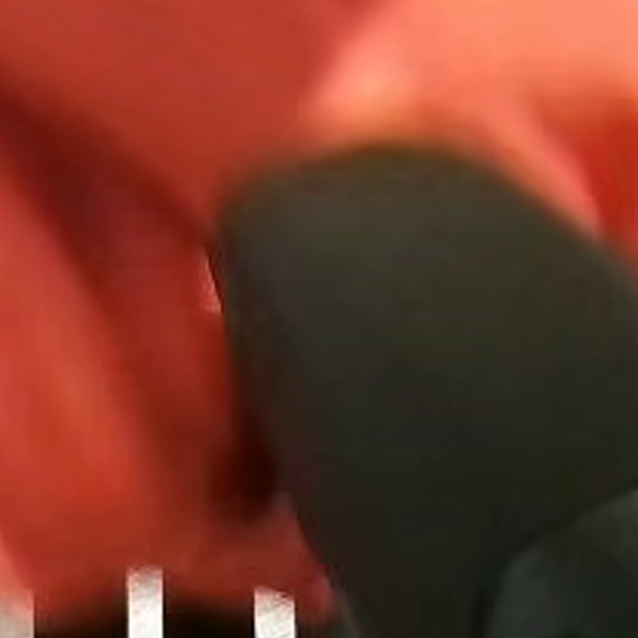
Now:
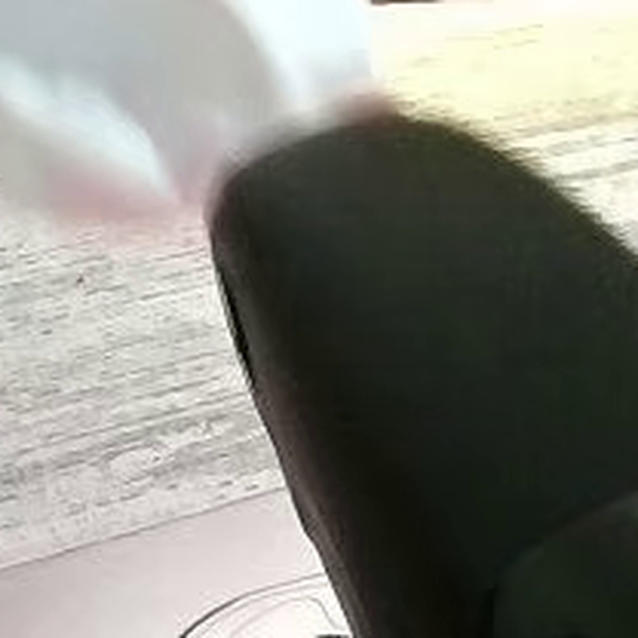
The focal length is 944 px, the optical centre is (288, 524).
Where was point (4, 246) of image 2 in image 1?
hidden
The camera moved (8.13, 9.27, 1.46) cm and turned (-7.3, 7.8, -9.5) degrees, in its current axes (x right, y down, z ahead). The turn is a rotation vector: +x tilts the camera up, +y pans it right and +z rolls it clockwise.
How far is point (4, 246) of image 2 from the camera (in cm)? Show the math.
In image 1: hidden, so can't triangulate
Depth by eye: about 96.6 cm
